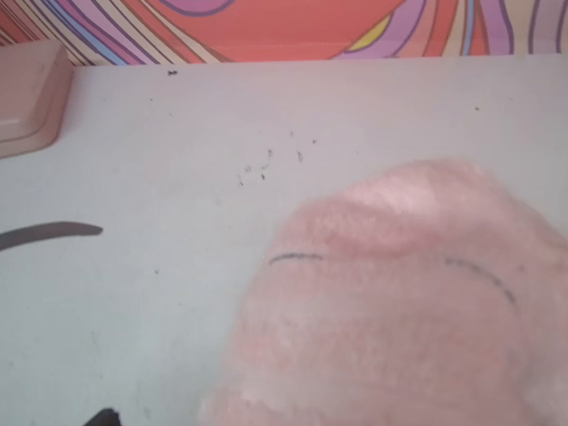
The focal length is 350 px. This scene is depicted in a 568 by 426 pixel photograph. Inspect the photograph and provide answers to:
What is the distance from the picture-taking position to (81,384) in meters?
0.166

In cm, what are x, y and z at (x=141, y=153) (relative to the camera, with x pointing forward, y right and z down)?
(29.4, -11.6, -4.4)

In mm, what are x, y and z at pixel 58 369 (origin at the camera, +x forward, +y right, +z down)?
(172, -108, 71)

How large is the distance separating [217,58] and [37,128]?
0.213 metres

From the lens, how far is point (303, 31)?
0.405 m

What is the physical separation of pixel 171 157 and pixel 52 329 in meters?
0.143

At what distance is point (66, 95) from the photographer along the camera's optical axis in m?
0.366

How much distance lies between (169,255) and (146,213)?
0.143ft

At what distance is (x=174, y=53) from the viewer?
43.5cm

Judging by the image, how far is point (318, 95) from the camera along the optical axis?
339 millimetres

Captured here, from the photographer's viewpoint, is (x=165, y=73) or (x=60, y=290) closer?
(x=60, y=290)

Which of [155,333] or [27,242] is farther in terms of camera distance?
[27,242]

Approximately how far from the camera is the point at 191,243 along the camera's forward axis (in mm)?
222

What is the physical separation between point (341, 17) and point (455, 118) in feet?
0.576

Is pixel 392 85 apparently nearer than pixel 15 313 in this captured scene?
No

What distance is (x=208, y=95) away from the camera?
0.352 m

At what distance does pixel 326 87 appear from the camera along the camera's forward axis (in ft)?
1.141
